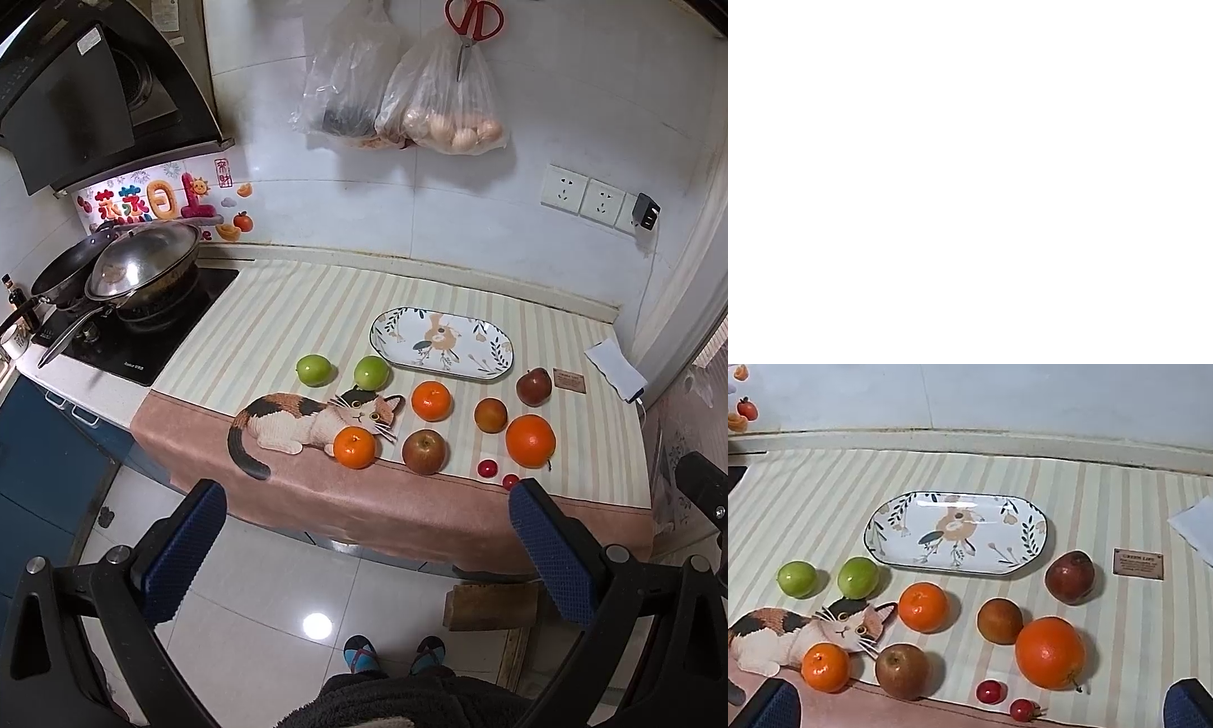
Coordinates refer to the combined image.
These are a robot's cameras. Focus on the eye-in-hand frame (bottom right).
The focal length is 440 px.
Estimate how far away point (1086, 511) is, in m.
0.692
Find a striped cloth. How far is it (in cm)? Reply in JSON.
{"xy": [815, 508], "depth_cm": 76.7}
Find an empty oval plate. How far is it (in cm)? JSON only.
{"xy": [958, 532], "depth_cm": 67.7}
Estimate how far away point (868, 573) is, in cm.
59.8
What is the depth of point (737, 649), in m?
0.574
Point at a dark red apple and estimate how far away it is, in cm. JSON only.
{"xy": [1071, 577], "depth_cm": 53.9}
